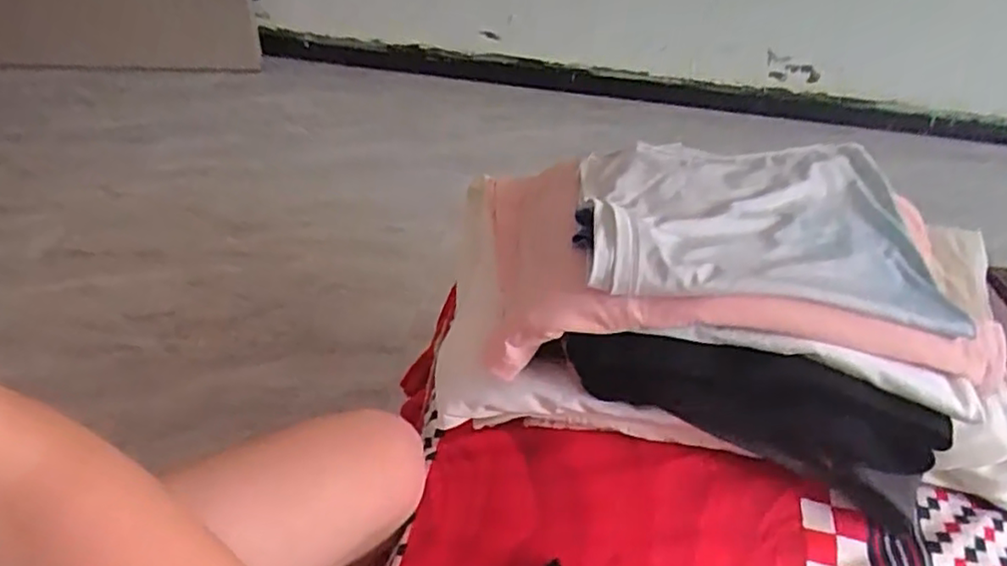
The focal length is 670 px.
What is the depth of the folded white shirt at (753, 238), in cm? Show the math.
Opposite edges: (589, 274), (974, 323)
True size ≈ 33.5 cm
Size in the image = √((974 - 589)² + (323 - 274)²) = 388 px
Distance from the camera = focal length × true size / size in the image = 670 × 33.5 / 388 = 57.8 cm
